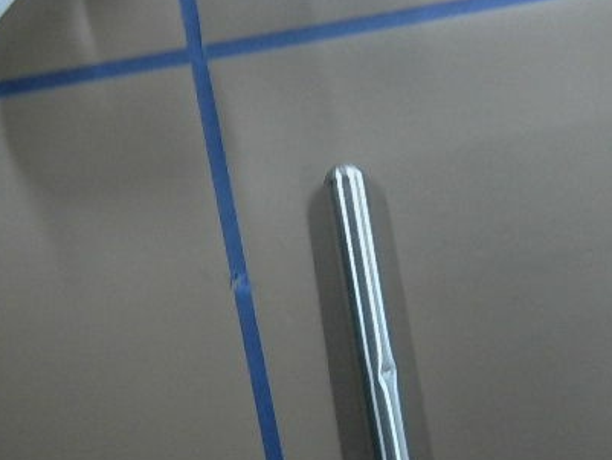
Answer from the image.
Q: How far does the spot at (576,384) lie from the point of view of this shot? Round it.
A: 0.41 m
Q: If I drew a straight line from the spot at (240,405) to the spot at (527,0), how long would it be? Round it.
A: 0.30 m
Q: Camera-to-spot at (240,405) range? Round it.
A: 0.40 m
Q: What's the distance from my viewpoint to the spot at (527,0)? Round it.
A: 0.43 m
